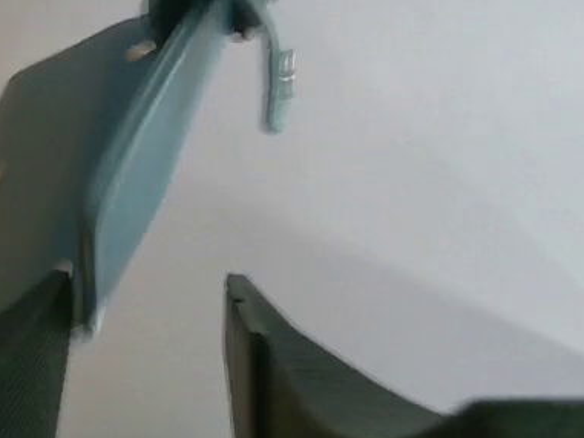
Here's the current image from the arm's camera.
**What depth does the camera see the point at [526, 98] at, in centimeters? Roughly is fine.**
about 78 cm

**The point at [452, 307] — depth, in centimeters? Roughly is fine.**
about 87 cm

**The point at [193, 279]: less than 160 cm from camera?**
yes

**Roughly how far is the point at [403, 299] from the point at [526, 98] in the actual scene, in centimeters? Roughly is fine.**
about 27 cm

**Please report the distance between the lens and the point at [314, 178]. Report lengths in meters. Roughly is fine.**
about 0.76 m

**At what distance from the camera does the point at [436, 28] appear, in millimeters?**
about 721 mm

